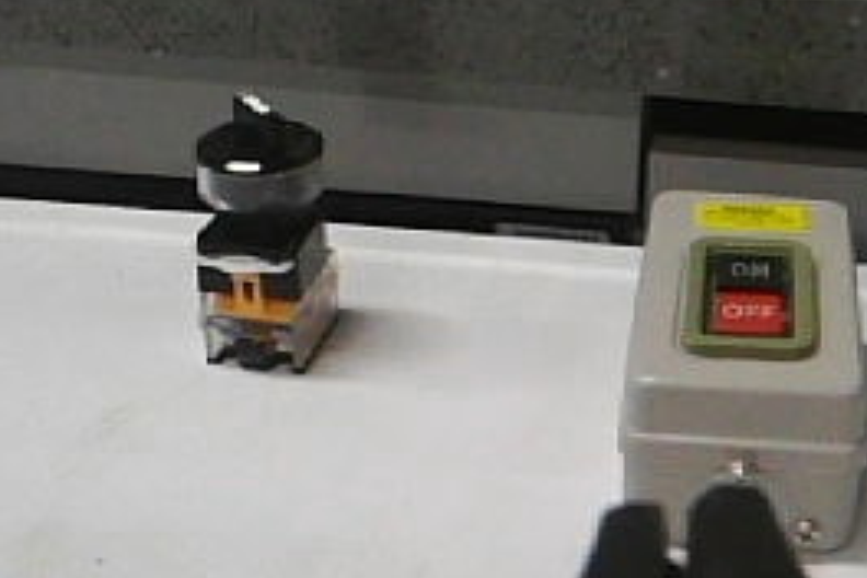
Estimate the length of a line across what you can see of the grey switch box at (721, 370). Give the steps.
Real span: about 5.6 cm
Edge pixels: (626, 364), (865, 380)
Apparent span = sqrt((865 - 626)^2 + (380 - 364)^2) = 240 px
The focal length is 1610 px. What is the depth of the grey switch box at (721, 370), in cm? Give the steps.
Distance from the camera = focal length * real span / apparent span = 1610 * 5.6 / 240 = 37.6 cm
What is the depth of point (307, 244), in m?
0.447
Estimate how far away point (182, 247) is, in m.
0.520
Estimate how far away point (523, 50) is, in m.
0.500
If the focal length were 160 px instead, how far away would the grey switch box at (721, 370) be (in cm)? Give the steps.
Distance from the camera = focal length * real span / apparent span = 160 * 5.6 / 240 = 3.7 cm
